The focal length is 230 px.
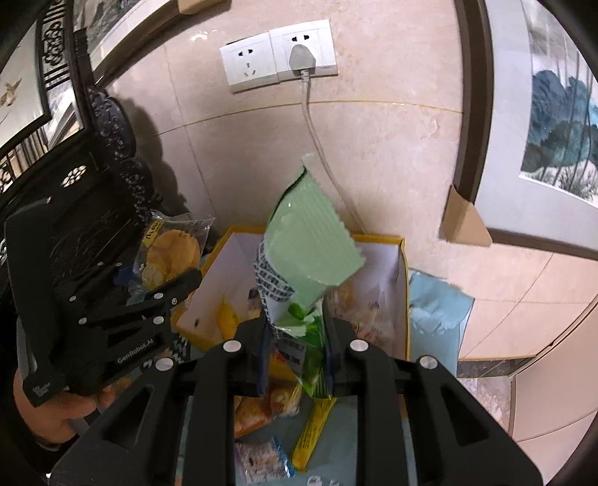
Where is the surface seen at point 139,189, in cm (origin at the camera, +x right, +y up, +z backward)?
(-35.2, 12.2, -41.6)

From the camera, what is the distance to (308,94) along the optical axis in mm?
277

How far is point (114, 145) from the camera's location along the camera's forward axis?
0.342 m

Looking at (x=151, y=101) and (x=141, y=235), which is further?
(x=141, y=235)

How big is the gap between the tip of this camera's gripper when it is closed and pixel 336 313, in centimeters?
24.0

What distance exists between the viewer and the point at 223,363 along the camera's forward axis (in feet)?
0.222

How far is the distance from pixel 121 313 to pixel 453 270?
0.526 meters

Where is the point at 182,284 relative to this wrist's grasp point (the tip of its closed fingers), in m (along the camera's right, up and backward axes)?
(-0.087, 0.007, -0.026)

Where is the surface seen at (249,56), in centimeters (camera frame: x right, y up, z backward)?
(-6.9, 27.5, -24.7)

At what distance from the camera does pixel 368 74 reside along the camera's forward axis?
0.231 meters

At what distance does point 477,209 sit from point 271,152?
1.126ft

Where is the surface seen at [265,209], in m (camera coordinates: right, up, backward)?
(-0.062, 0.070, -0.456)

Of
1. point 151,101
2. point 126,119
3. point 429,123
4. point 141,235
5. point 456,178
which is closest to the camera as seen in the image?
point 429,123

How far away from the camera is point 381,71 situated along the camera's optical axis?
222 millimetres

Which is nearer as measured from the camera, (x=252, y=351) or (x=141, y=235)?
(x=252, y=351)

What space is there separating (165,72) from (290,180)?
1.102ft

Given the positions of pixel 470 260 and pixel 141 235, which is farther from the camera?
pixel 141 235

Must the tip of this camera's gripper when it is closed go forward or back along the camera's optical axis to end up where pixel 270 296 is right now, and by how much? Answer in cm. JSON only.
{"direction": "back", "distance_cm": 4.9}

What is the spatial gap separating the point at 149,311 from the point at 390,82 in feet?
1.156

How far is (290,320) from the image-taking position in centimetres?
8.4

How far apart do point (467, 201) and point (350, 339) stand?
289mm

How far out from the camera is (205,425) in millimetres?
42

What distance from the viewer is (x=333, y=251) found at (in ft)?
0.212

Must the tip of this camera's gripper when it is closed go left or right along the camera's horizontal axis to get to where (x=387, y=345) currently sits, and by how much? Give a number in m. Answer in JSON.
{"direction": "right", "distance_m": 0.134}

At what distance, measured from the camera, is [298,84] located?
27.0cm

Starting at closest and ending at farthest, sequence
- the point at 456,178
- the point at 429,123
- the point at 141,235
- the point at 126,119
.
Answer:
the point at 429,123, the point at 456,178, the point at 126,119, the point at 141,235

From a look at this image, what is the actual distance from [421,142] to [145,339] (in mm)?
368
